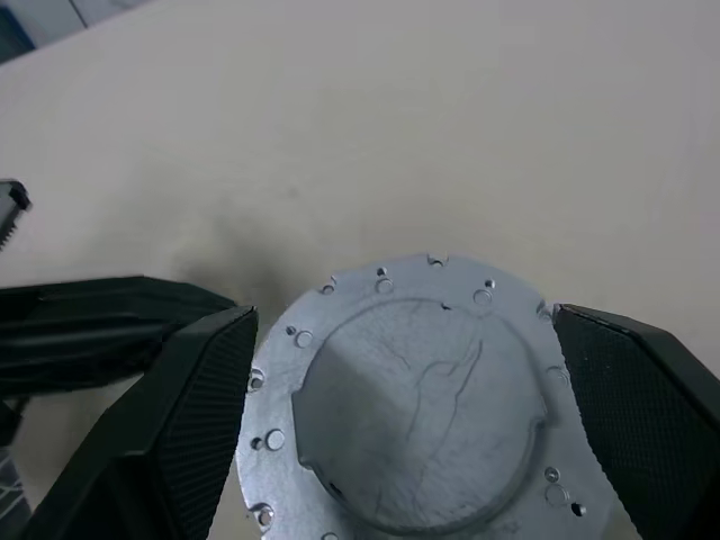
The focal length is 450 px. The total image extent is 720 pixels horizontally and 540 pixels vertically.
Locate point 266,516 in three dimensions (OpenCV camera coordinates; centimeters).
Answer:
(-2.1, 5.5, 9.9)

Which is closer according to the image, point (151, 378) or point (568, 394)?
point (151, 378)

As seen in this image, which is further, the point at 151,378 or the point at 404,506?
the point at 404,506

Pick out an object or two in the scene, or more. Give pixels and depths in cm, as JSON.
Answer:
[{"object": "lid", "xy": [421, 417], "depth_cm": 9.5}]

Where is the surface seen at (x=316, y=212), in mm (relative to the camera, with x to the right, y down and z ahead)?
(-20, -30, 224)

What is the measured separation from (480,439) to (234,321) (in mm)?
56

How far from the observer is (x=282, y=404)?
10.7 centimetres

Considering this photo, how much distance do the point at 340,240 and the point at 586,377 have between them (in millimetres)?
136

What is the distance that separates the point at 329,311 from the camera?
115mm

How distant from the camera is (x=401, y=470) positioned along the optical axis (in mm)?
93

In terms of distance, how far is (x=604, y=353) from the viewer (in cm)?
8.1

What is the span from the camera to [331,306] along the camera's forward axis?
116 millimetres

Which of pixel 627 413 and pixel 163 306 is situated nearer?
pixel 627 413

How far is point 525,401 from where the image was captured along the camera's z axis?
0.094m

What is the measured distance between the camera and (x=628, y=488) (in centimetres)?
7.3

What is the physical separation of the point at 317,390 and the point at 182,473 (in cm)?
4.5

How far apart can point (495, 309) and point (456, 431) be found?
1.25 inches

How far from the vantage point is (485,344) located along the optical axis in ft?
0.337
